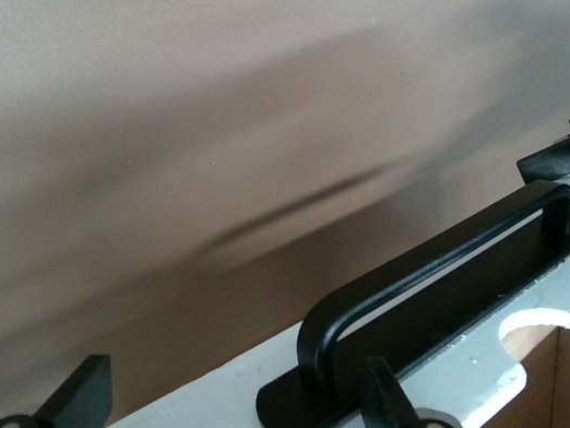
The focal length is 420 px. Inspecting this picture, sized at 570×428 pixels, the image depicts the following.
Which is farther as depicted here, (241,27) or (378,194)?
(378,194)

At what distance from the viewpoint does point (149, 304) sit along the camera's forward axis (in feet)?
0.893

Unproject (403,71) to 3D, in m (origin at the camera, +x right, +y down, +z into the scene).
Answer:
(0.094, -0.114, 0.339)

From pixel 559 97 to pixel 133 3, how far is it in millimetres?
473

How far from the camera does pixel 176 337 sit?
0.957 ft

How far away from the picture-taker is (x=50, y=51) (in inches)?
7.95

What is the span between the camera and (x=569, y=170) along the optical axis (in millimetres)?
275

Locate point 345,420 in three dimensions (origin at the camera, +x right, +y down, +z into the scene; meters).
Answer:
(0.022, 0.076, 0.156)

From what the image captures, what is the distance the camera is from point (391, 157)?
14.24 inches

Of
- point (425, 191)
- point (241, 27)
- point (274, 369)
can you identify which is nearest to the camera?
point (274, 369)

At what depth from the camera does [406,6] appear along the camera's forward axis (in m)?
0.321

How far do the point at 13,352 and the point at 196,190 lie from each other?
0.139 metres

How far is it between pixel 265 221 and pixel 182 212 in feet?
0.213

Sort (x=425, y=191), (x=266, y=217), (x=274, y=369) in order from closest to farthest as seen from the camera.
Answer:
(x=274, y=369) → (x=266, y=217) → (x=425, y=191)

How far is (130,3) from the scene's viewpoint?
0.216 metres

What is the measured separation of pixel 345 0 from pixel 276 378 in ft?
0.816

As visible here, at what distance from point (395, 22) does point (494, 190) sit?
0.234 meters

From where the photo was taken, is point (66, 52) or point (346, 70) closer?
point (66, 52)

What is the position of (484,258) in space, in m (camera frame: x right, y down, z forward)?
(0.097, 0.022, 0.212)

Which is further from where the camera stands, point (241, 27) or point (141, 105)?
point (241, 27)

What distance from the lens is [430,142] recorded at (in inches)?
15.13

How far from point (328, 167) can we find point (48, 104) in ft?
0.636

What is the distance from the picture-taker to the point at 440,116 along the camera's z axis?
1.251ft
